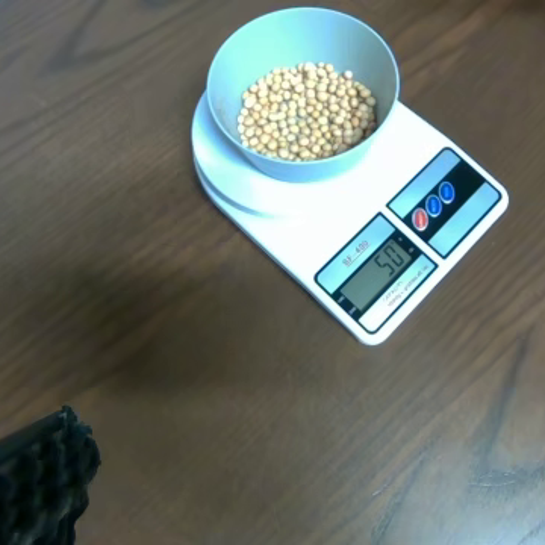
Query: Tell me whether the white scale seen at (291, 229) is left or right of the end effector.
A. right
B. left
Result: B
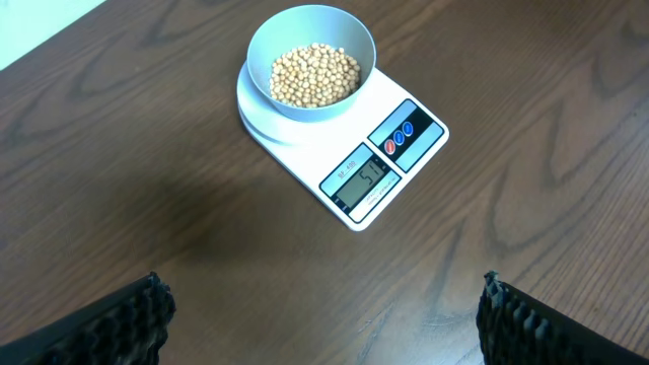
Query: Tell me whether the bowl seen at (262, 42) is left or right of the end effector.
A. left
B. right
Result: A
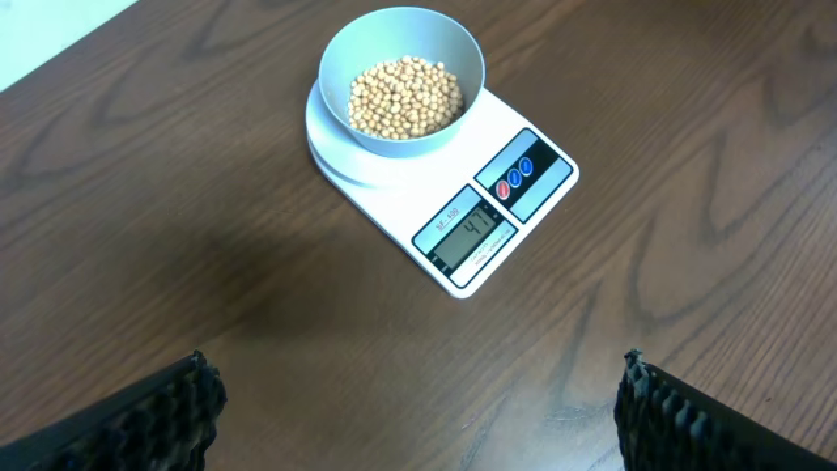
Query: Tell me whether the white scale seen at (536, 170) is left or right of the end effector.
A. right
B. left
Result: A
